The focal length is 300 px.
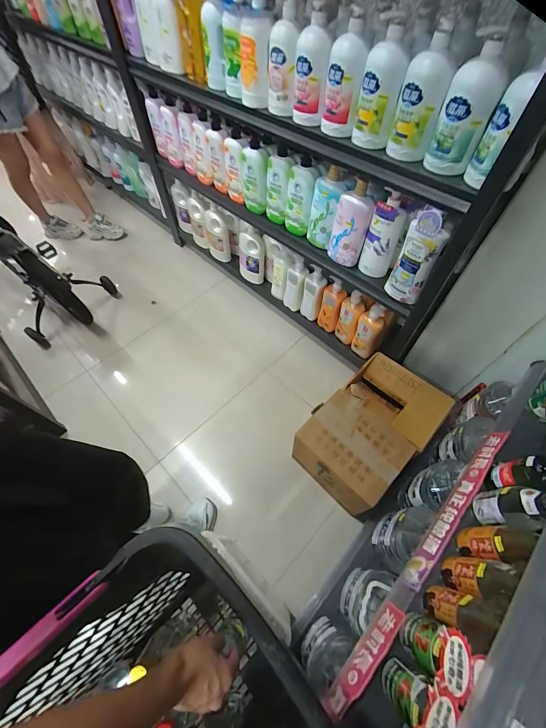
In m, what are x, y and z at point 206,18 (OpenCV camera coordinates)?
(-0.189, -0.983, 0.849)

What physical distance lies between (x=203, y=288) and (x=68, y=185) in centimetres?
84.3

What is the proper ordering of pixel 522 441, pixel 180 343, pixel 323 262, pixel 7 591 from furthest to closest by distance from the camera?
pixel 180 343 > pixel 323 262 > pixel 522 441 > pixel 7 591

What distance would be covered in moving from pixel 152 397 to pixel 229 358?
1.292 ft

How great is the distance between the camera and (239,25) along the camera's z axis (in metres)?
0.773

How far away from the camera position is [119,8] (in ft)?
3.375

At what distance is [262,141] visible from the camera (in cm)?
97.4

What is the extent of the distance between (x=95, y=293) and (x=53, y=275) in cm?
26.2

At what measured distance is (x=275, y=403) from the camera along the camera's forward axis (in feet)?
4.639

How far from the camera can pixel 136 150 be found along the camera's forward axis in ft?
4.890

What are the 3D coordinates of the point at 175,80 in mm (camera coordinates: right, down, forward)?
(-331, -959, 1010)

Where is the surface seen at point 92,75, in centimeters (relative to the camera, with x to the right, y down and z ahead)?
(-83.8, -134.0, 138.8)

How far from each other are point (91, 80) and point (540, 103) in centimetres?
184.8

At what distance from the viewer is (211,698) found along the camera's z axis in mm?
396

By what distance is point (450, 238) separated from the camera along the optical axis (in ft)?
2.330

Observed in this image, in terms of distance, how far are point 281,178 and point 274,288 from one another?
0.483 meters

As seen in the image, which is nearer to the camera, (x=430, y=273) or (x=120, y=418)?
(x=430, y=273)

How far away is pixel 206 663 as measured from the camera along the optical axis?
0.415 m

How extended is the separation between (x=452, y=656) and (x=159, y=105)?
172.7cm

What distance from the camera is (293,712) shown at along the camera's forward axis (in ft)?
1.820

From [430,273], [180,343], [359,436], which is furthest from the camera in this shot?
[180,343]

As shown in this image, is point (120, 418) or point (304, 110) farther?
point (120, 418)
